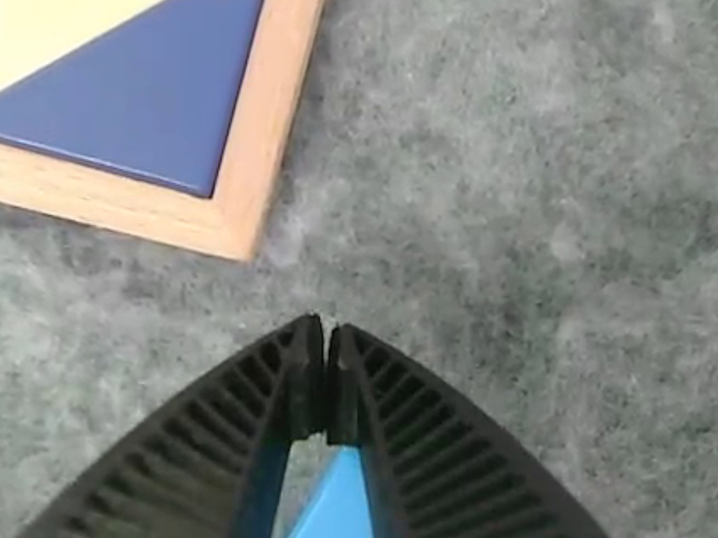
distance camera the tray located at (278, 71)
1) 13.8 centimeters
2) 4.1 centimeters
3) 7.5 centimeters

1

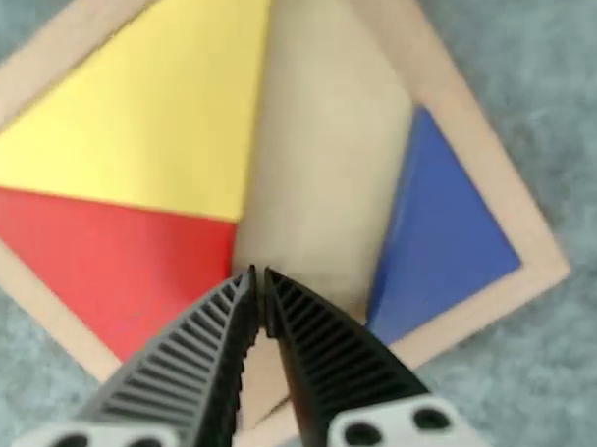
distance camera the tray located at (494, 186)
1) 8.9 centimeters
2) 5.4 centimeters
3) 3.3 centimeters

1

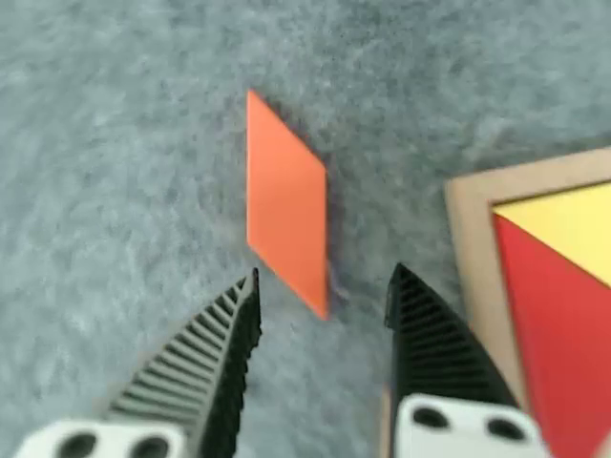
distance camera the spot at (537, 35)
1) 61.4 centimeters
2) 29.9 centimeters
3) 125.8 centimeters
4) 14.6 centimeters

4

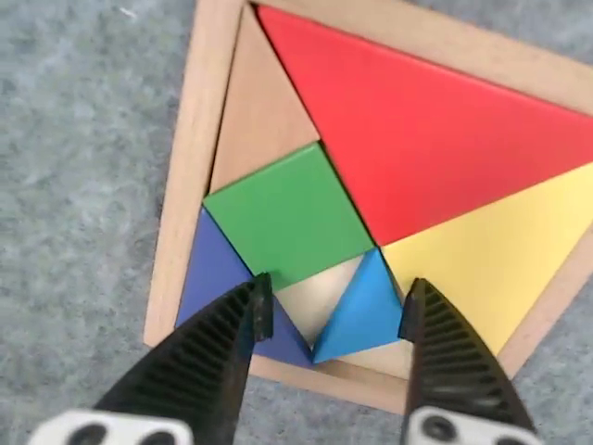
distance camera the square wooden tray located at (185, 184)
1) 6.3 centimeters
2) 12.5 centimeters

2

